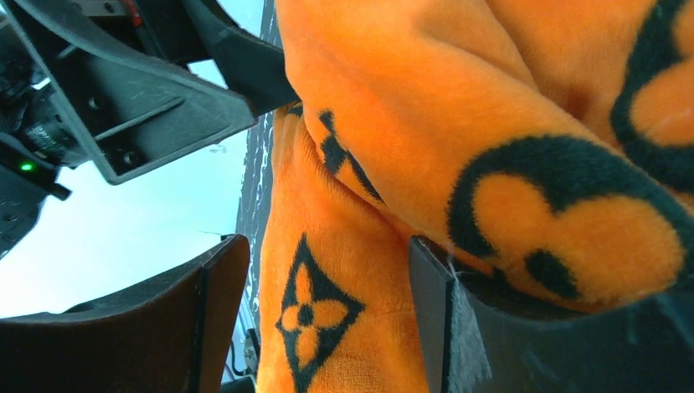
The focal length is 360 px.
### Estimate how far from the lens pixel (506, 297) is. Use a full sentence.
Relative to the camera, pixel (506, 297) sits at a depth of 3.2 in.

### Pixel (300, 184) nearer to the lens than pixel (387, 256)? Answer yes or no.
no

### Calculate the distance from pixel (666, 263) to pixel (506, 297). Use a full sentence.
The direct distance between pixel (666, 263) and pixel (506, 297) works out to 1.2 in.

